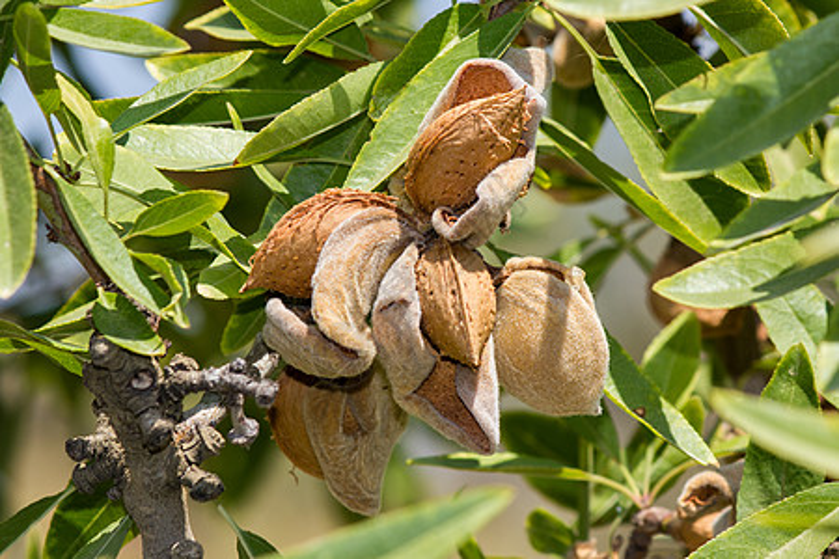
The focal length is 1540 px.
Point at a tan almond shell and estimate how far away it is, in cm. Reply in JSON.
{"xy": [306, 239], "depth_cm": 30.9}
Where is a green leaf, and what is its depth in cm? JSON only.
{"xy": [649, 155], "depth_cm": 33.7}
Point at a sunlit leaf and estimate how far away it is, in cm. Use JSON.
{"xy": [422, 99], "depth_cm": 32.8}
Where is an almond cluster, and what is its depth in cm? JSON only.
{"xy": [426, 295], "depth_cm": 30.1}
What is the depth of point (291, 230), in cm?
31.1
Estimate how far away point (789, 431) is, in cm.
22.6
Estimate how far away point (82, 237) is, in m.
0.30
